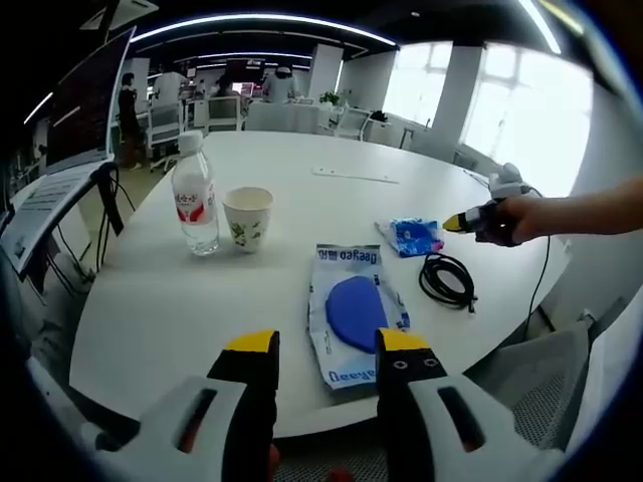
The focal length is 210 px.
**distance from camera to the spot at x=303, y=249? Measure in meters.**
Roughly 0.335 meters.

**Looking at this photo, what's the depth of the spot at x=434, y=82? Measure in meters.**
Roughly 2.638 meters.

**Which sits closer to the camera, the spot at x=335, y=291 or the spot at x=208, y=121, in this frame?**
The spot at x=335, y=291.

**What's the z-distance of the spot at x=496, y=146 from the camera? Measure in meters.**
Roughly 1.930 meters.

